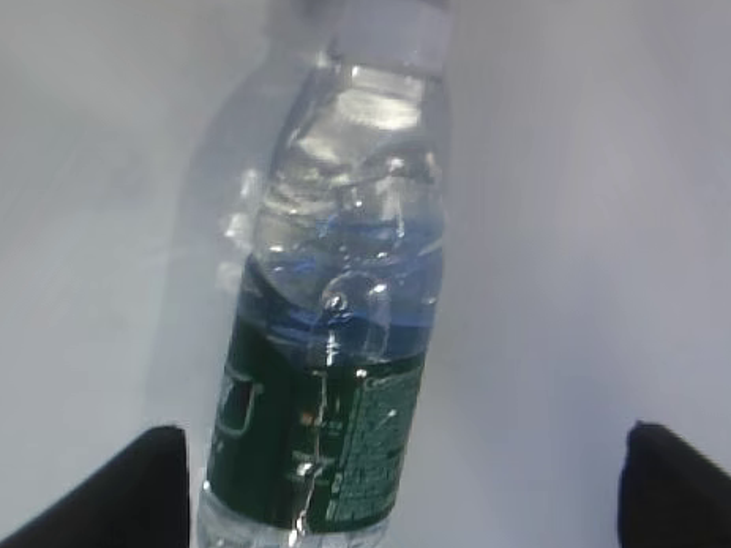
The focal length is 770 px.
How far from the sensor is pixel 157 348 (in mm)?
263

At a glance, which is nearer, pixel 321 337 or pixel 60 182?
pixel 321 337

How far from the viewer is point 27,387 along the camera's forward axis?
26.0cm

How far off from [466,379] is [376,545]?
6.9 cm

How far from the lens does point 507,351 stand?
28.1cm

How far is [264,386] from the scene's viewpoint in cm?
21.7

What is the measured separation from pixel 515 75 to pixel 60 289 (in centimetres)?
16.4

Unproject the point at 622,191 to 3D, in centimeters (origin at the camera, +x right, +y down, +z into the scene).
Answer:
(9.1, -2.9, 27.3)

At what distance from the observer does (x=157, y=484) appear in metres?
0.10

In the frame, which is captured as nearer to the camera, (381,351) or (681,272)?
(381,351)

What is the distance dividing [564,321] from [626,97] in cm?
8.1

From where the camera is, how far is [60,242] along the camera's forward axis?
251mm

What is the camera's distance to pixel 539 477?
29.5cm

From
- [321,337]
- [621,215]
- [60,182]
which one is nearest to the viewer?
[321,337]

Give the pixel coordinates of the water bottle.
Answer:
[332, 327]

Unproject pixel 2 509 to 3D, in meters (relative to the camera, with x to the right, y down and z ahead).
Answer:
(-0.122, 0.079, 0.268)

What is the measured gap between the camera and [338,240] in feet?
0.70

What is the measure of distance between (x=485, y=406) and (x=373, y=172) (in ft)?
0.37
